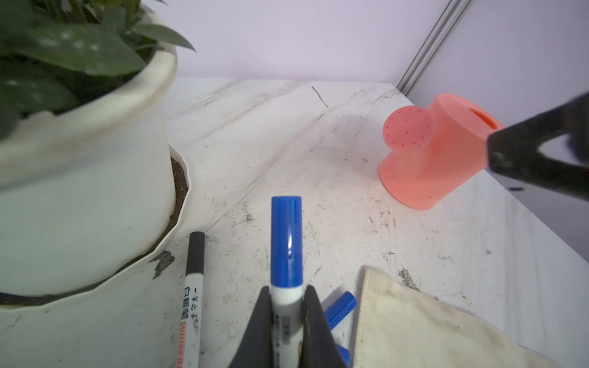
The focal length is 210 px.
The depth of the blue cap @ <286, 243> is 8.0 centimeters.
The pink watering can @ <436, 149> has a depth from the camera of 23.9 centimeters.
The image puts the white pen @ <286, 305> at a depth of 7.6 centimeters.
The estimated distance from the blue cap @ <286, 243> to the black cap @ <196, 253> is 13.0 centimeters.
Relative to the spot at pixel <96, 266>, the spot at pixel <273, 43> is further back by 22.7 centimeters.
